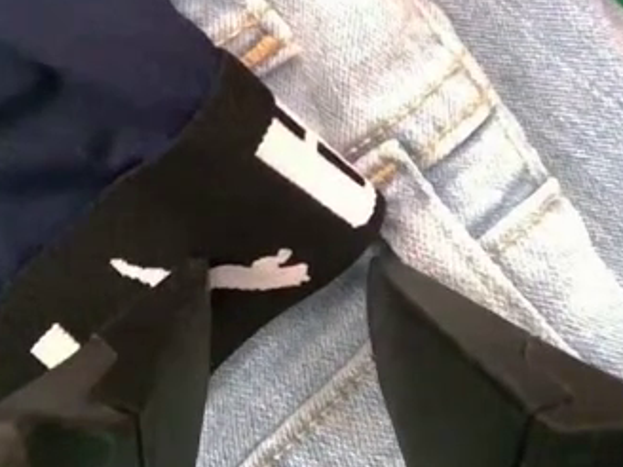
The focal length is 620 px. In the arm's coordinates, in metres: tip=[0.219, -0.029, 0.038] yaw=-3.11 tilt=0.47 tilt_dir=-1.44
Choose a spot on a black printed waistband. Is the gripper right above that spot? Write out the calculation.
Black printed waistband: pixel (264, 213)
Spot straight below the gripper: (283, 300)
Offset right in the picture ≈ -0.003 m
Offset up in the picture ≈ 0.015 m
Picture right, in the arm's axes = (cos(yaw), sin(yaw)) = (cos(-3.11), sin(-3.11)) = (-1.000, -0.032)
Picture up, in the arm's axes = (-sin(yaw), cos(yaw)) = (0.032, -1.000)
Move = offset right × picture right + offset up × picture up = -0.003 × (-1.000, -0.032) + 0.015 × (0.032, -1.000) = (0.003, -0.015) m
New position = tip + move = (0.219, -0.029) + (0.003, -0.015) = (0.222, -0.044) m
Length of the move = √(0.003² + (-0.015)²) = 0.015 m
Lined up (within 0.02 m)? 0.015 < 0.02, so yes
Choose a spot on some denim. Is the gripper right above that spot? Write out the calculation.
Denim: pixel (511, 156)
Spot straight below the gripper: (283, 300)
Offset right in the picture ≈ 0.044 m
Offset up in the picture ≈ 0.027 m
Picture right, in the arm's axes = (cos(yaw), sin(yaw)) = (cos(-3.11), sin(-3.11)) = (-1.000, -0.032)
Picture up, in the arm's axes = (-sin(yaw), cos(yaw)) = (0.032, -1.000)
Move = offset right × picture right + offset up × picture up = 0.044 × (-1.000, -0.032) + 0.027 × (0.032, -1.000) = (-0.043, -0.028) m
New position = tip + move = (0.219, -0.029) + (-0.043, -0.028) = (0.176, -0.057) m
Length of the move = √((-0.043)² + (-0.028)²) = 0.051 m
Lined up (within 0.02 m)? 0.051 ≥ 0.02, so no
